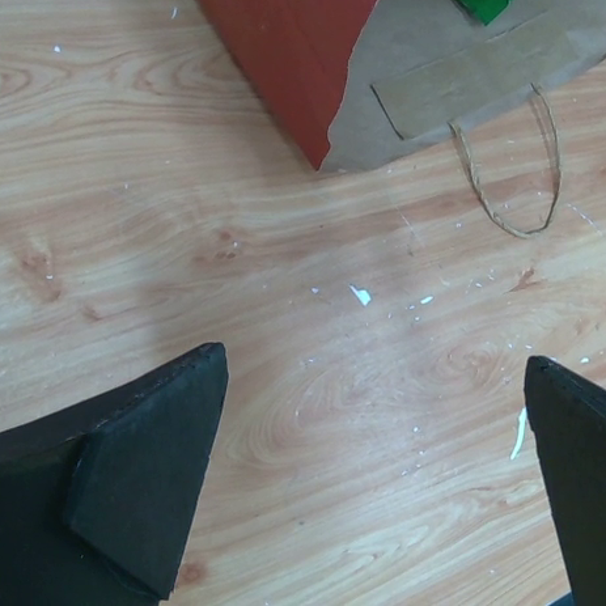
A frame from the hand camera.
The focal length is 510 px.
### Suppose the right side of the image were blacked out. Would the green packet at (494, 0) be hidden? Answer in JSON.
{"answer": "yes"}

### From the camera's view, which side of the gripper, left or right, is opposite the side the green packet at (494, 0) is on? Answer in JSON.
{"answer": "left"}

